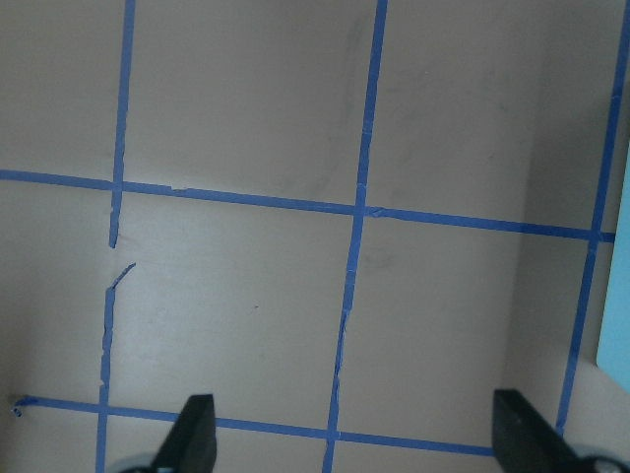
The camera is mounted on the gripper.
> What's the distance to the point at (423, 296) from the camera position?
18.3 inches
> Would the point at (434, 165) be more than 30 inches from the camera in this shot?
No
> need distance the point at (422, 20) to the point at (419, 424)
16.1 inches
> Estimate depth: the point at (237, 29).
17.3 inches
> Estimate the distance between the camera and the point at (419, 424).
18.9 inches
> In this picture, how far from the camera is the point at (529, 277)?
18.2 inches
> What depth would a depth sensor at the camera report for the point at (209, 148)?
17.9 inches
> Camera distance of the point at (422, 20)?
17.2 inches
